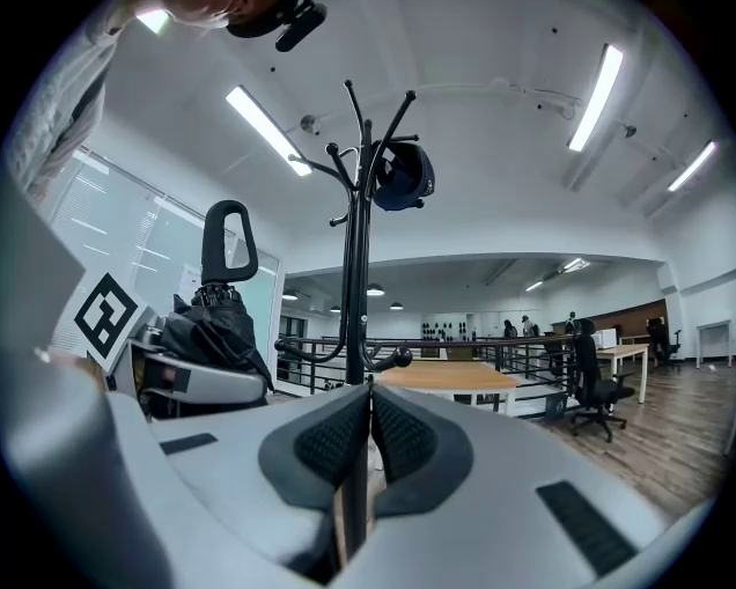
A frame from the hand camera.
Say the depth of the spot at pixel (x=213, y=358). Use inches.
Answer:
4.8 in
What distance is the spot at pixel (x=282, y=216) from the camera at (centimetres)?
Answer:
294.4 cm
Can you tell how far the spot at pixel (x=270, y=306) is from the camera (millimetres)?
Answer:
2965 mm
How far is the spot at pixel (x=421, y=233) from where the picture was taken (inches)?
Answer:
101.2 in
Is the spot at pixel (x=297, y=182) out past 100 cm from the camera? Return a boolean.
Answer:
true
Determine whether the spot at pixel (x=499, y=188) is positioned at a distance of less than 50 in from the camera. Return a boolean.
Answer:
false
